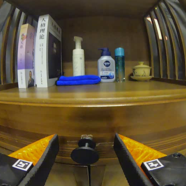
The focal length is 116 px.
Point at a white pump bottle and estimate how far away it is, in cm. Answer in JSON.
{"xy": [78, 57], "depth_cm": 39.0}
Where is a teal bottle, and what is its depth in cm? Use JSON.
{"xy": [119, 63], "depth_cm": 39.7}
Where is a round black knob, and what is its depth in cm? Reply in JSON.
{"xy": [85, 152], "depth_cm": 12.2}
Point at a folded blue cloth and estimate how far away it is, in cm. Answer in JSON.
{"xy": [78, 80], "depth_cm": 34.4}
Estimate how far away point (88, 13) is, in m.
0.426
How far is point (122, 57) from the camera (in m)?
0.389
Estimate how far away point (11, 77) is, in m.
0.322
